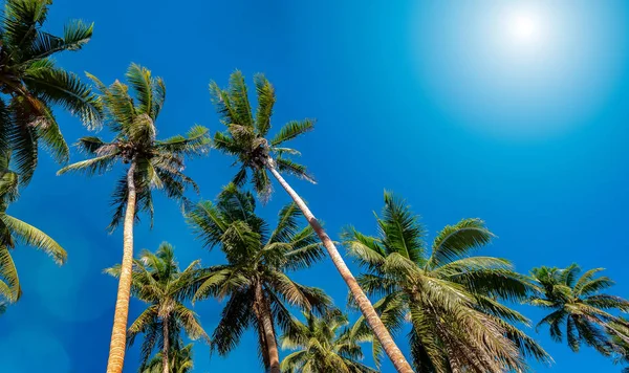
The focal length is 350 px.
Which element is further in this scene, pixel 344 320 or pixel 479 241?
pixel 344 320

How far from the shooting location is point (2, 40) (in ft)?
31.6

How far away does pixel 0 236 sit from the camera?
48.3 ft

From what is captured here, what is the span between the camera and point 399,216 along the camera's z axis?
13922 mm

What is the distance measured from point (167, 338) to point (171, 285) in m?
2.51

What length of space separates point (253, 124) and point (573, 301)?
2493 centimetres

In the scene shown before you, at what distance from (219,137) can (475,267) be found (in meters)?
11.8

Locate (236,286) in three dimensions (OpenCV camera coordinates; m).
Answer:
(-3.25, 4.17, 14.63)

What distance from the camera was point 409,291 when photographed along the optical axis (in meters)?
12.4

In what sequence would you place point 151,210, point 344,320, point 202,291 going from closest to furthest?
point 202,291
point 151,210
point 344,320

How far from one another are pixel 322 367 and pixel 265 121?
550 inches

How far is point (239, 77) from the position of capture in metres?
15.6

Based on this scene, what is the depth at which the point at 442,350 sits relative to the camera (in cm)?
1163

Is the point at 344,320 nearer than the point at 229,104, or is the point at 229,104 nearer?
the point at 229,104

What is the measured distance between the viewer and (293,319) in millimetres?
16219

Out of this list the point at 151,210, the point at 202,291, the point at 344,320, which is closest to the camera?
the point at 202,291

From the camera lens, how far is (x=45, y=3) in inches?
393

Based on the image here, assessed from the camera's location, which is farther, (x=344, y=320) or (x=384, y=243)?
(x=344, y=320)

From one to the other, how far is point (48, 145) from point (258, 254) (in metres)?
8.23

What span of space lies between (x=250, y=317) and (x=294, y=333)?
7.15ft

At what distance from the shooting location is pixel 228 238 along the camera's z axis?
14609 mm

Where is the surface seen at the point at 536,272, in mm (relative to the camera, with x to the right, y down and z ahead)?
(16622, 6484, 26359)

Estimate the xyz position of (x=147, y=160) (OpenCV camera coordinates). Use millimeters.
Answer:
(-6353, -976, 13359)
